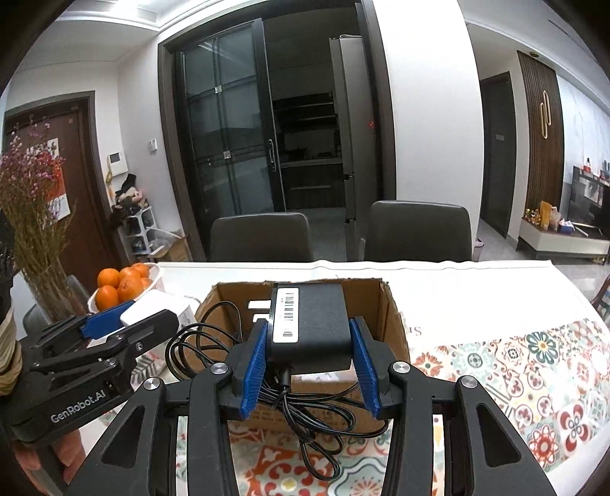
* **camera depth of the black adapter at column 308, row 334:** 10.6 cm
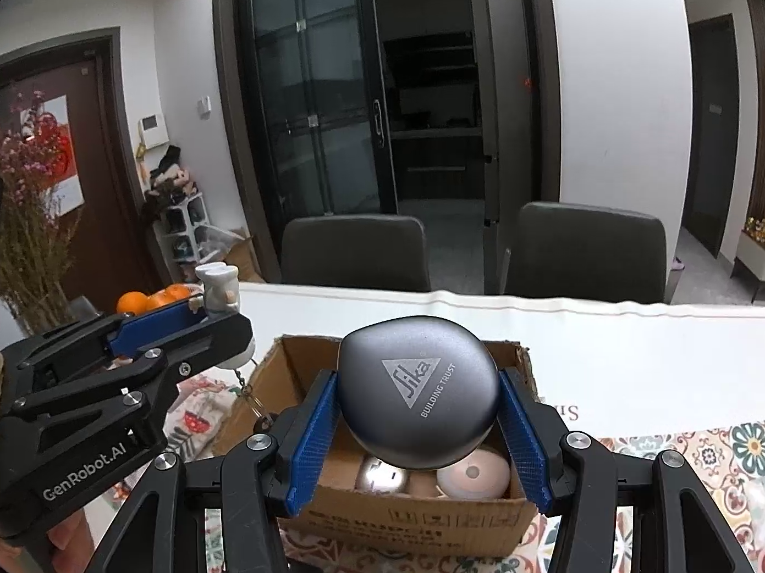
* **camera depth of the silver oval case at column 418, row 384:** 10.0 cm
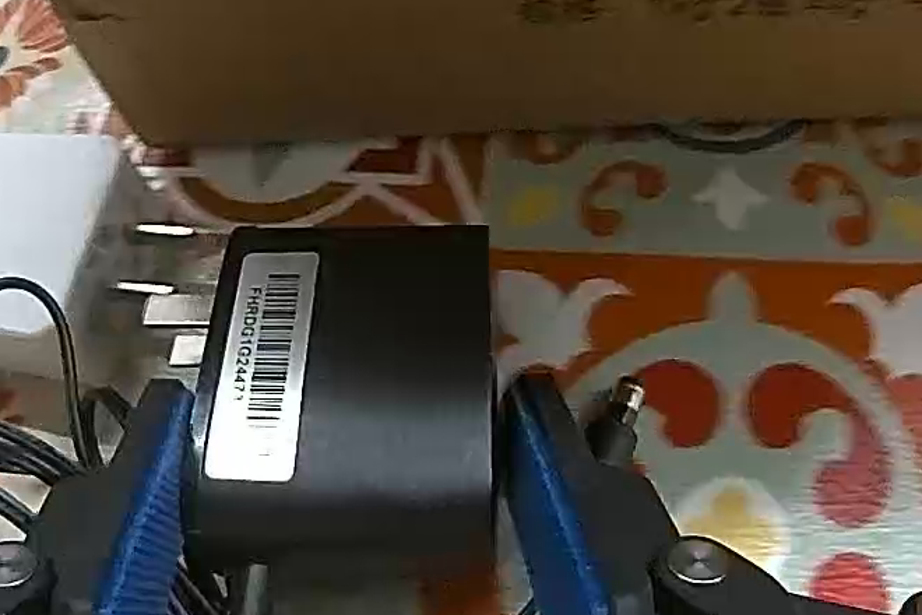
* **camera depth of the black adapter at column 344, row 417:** 10.8 cm
